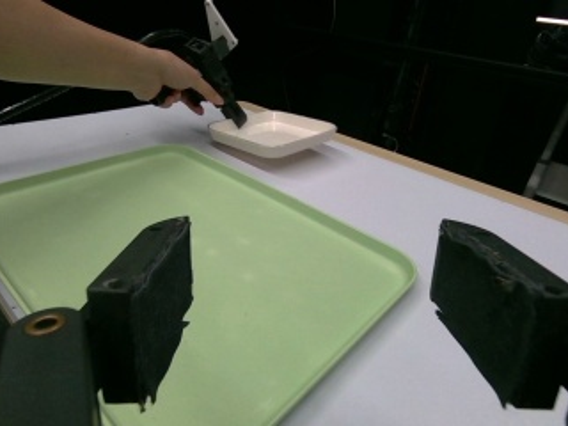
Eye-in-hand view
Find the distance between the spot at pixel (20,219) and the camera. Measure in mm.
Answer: Close to 362 mm.
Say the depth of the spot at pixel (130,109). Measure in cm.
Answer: I'd say 70.5 cm.
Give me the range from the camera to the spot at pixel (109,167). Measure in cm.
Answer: That's 47.4 cm.
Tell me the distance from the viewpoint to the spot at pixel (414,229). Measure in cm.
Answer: The camera is 42.3 cm from the spot at pixel (414,229).
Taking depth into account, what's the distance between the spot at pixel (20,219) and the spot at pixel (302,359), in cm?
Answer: I'd say 30.0 cm.
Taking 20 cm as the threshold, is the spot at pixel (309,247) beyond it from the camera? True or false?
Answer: true
